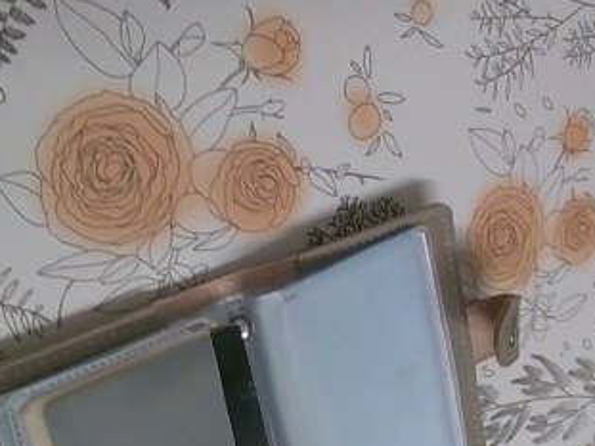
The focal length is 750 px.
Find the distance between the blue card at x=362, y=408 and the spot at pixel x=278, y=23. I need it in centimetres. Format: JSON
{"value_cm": 11.8}
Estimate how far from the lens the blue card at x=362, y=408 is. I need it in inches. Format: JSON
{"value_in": 9.0}
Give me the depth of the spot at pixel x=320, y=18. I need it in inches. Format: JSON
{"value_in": 8.7}
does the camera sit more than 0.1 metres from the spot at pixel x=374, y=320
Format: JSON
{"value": true}
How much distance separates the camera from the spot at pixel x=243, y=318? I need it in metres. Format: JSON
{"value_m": 0.208}
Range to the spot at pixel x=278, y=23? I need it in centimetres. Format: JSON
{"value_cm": 21.3}
